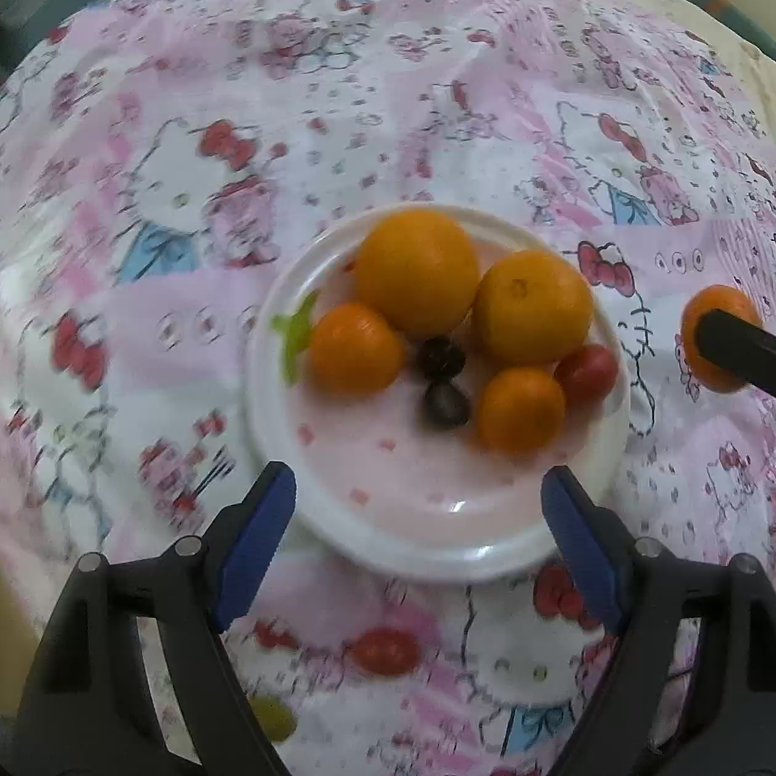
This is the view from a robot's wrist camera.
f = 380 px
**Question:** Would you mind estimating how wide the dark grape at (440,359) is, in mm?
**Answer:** About 23 mm.

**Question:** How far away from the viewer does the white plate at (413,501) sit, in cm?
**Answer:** The depth is 17.8 cm.

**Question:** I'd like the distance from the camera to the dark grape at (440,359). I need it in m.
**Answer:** About 0.190 m from the camera.

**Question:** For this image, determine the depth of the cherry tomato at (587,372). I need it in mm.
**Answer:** Close to 183 mm.

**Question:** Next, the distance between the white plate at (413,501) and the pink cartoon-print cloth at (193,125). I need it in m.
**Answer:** Close to 0.282 m.

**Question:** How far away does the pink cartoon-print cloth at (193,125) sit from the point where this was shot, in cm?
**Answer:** The depth is 19.1 cm.

